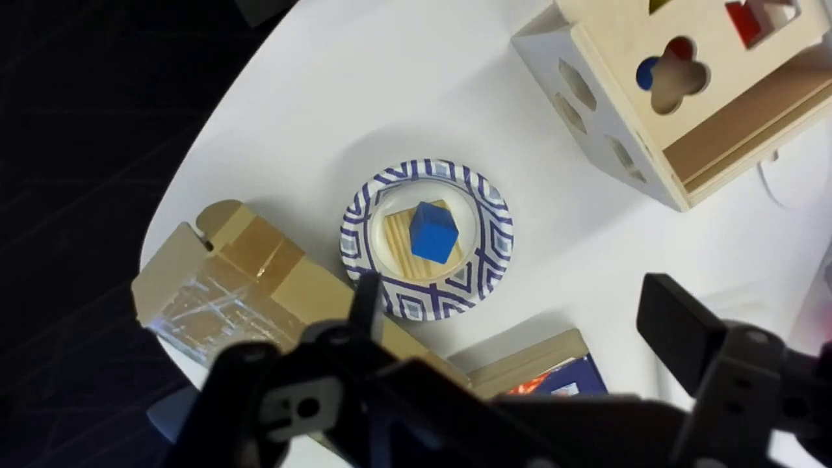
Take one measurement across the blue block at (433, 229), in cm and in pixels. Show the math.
Real size ~ 4.8 cm
Edges: (424, 258), (441, 208)
Size in the image = sqrt((441 - 424)**2 + (258 - 208)**2) = 53 px
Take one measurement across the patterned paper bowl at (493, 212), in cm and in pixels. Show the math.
Real size ~ 15.6 cm
Edges: (365, 182), (491, 293)
Size in the image = sqrt((491 - 365)**2 + (293 - 182)**2) = 168 px
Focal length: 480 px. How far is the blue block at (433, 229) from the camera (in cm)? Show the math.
Distance from the camera = focal length * real size / size in the image = 480 * 4.8 / 53 = 43.5 cm
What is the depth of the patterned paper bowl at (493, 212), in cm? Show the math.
Distance from the camera = focal length * real size / size in the image = 480 * 15.6 / 168 = 44.6 cm
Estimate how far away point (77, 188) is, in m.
1.116
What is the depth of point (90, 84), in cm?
105.7
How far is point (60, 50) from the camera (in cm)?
104.4
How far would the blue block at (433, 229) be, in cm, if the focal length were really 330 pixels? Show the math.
Distance from the camera = focal length * real size / size in the image = 330 * 4.8 / 53 = 29.9 cm
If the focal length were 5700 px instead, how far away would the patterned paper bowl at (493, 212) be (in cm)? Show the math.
Distance from the camera = focal length * real size / size in the image = 5700 * 15.6 / 168 = 529.3 cm
